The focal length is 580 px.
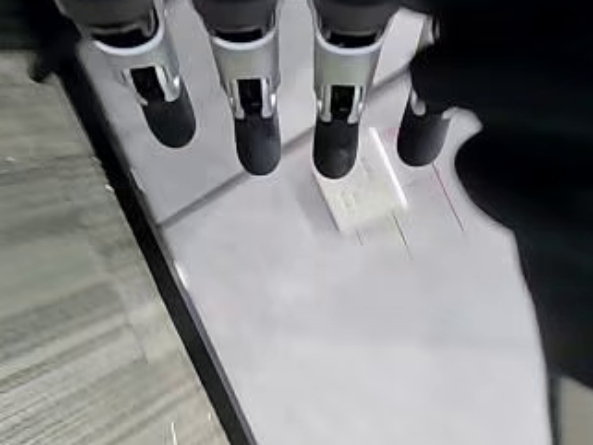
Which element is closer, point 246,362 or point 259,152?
point 259,152

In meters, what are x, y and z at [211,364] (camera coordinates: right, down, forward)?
(-0.121, 0.203, 0.816)

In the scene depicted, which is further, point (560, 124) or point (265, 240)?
point (265, 240)

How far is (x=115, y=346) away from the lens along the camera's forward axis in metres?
0.735

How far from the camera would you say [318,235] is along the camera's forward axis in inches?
26.34

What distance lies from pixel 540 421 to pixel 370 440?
0.693 feet

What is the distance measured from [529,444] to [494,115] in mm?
596

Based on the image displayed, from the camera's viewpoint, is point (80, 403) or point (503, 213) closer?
point (503, 213)

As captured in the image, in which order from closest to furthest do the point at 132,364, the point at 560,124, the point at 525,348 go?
the point at 560,124
the point at 525,348
the point at 132,364

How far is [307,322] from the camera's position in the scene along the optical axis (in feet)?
2.320

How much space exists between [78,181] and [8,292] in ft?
0.575

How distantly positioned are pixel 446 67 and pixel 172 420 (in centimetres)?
76.0

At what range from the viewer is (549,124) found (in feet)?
0.205

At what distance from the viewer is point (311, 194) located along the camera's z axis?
0.662 m

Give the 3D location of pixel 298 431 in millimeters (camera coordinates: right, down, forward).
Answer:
(2, 278, 756)

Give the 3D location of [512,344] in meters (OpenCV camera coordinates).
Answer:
(0.212, 0.120, 0.559)

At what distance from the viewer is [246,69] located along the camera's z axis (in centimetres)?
15.7

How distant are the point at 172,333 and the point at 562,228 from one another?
77.1 centimetres

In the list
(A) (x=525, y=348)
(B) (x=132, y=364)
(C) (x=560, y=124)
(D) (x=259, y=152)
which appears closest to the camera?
(C) (x=560, y=124)

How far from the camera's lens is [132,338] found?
75.1cm

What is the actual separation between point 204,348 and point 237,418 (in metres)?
0.111

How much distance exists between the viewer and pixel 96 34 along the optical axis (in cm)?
12.2

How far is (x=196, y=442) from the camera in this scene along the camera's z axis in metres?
0.765
